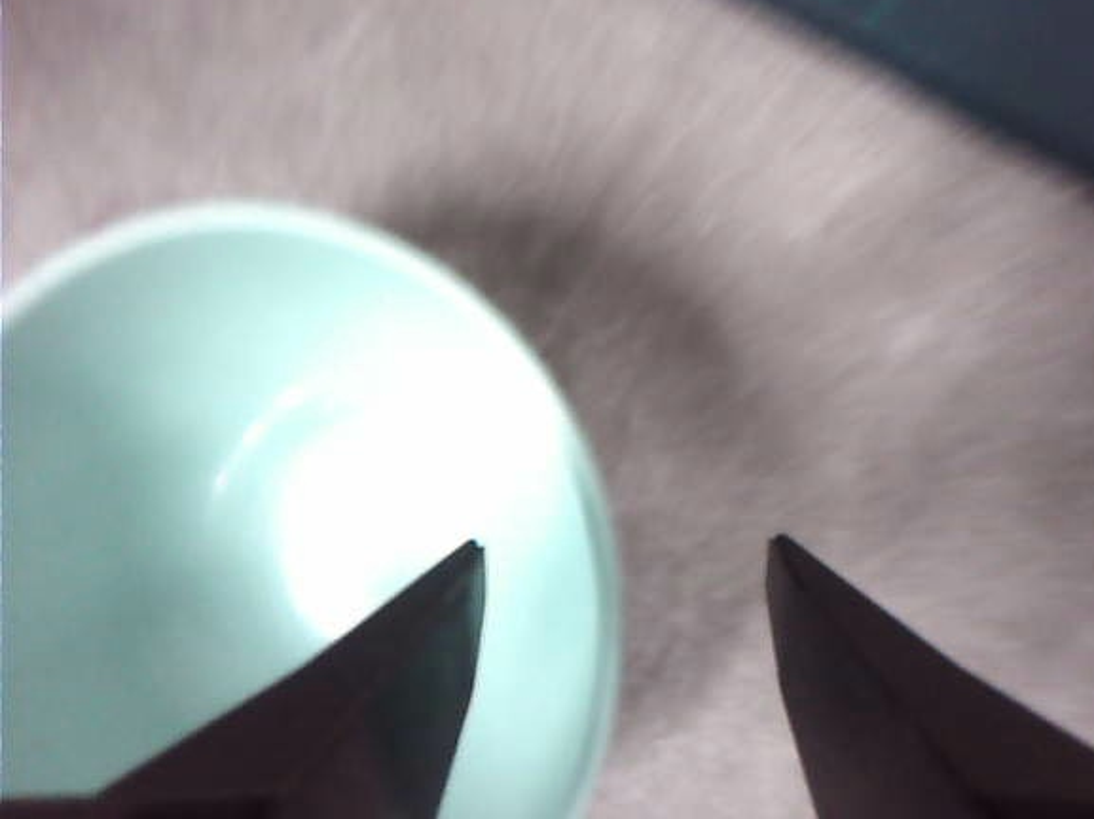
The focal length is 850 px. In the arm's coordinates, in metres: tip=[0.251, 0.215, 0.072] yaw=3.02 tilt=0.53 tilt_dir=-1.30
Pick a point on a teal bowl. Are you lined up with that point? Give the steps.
Teal bowl: pixel (268, 410)
Spot straight below the gripper: (678, 538)
Error right in the image ≈ -0.081 m
Error up in the image ≈ 0.024 m
Image right, in the arm's axes = (cos(yaw), sin(yaw)) = (cos(3.02), sin(3.02)) = (-0.993, 0.121)
Image up, in the arm's axes = (-sin(yaw), cos(yaw)) = (-0.121, -0.993)
Move = error right × image right + error up × image up = -0.081 × (-0.993, 0.121) + 0.024 × (-0.121, -0.993) = (0.078, -0.034) m
Goal = tip + move = (0.251, 0.215) + (0.078, -0.034) = (0.329, 0.181) m
Length of the move = √(0.078² + (-0.034)²) = 0.085 m
Lined up (within 0.02 m)? 0.085 ≥ 0.02, so no
